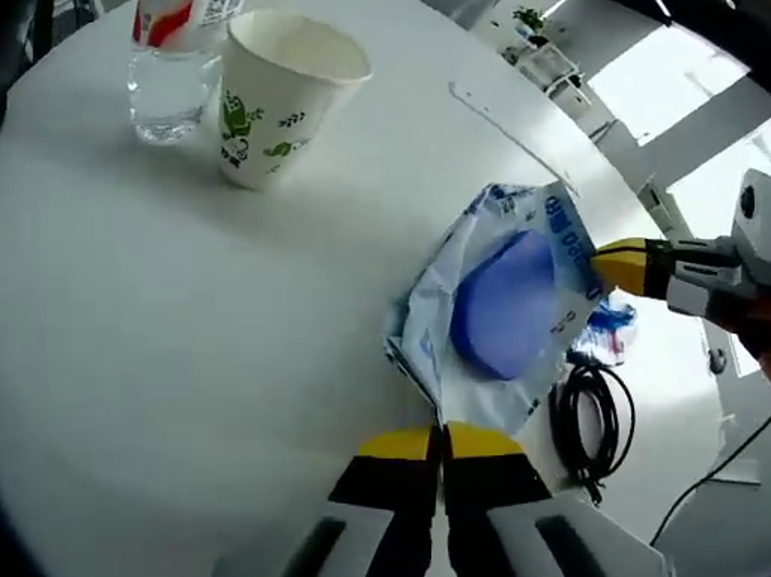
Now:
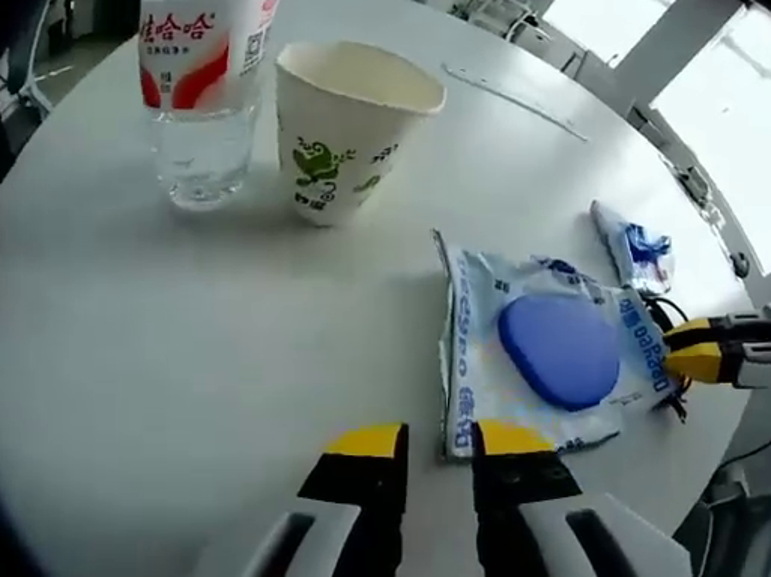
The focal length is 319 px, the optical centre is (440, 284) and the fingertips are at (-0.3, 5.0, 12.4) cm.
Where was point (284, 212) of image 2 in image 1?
[214, 164]
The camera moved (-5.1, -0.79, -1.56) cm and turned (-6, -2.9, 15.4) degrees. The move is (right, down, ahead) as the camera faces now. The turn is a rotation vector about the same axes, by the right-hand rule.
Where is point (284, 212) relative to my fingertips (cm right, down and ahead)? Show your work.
In image 1: (214, 164)
Lens distortion: too large to triangulate
Depth: about 15.0 cm
Right of the camera: about -8.2 cm
Down from the camera: about -3.8 cm
Offset = (right, down, depth) - fingertips = (-8.2, -3.8, 15.0) - (-0.3, 5.0, 12.4) = (-7.9, -8.8, 2.6) cm
Would closing now pinch that exact spot? no
